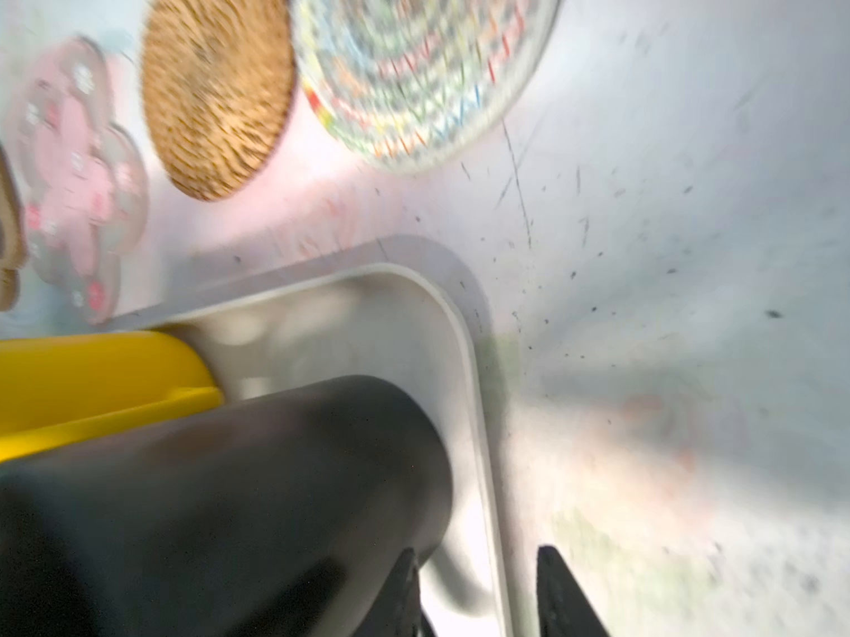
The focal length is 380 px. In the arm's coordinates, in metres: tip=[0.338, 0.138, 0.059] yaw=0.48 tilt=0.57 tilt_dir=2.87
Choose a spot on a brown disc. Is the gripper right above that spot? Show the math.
Brown disc: pixel (216, 75)
Spot straight below the gripper: (527, 485)
Gap right in the image ≈ -0.154 m
Gap up in the image ≈ 0.163 m
Image right, in the arm's axes = (cos(yaw), sin(yaw)) = (cos(0.48), sin(0.48)) = (0.887, 0.462)
Image up, in the arm's axes = (-sin(yaw), cos(yaw)) = (-0.462, 0.887)
Move = gap right × image right + gap up × image up = -0.154 × (0.887, 0.462) + 0.163 × (-0.462, 0.887) = (-0.212, 0.073) m
Goal = tip + move = (0.338, 0.138) + (-0.212, 0.073) = (0.126, 0.211) m
Distance to move = √((-0.212)² + 0.073²) = 0.224 m
Lined up (within 0.02 m)? 0.224 ≥ 0.02, so no
